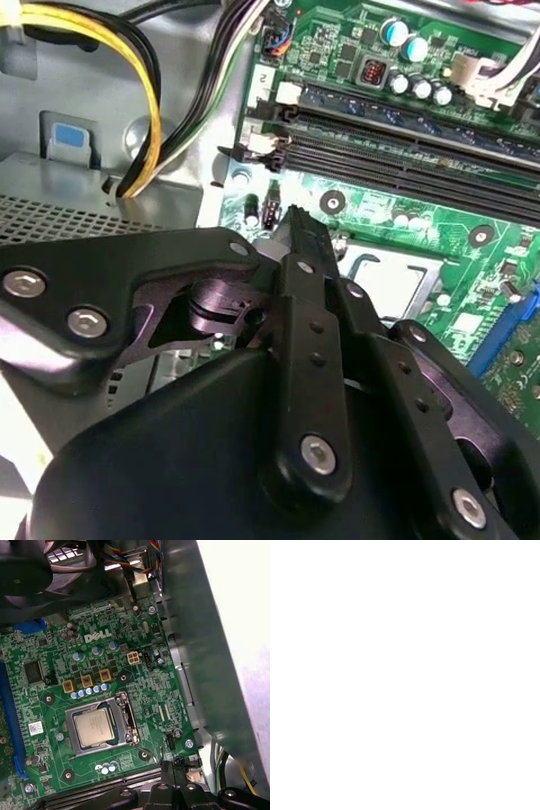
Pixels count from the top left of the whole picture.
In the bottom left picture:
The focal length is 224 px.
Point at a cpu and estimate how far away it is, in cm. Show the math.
Location: (93, 728)
Opposite edges: (89, 710), (98, 745)
Size in the image = √((98 − 89)² + (745 − 710)²) = 36 px
True size ≈ 3.3 cm
Depth = focal length × true size / size in the image = 224 × 3.3 / 36 = 20.5 cm
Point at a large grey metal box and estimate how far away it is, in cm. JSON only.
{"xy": [259, 663], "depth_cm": 7.0}
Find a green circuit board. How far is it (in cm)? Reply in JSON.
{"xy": [91, 709], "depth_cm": 20.9}
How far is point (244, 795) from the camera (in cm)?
10.0
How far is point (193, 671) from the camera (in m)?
0.167
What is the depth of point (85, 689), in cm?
21.1
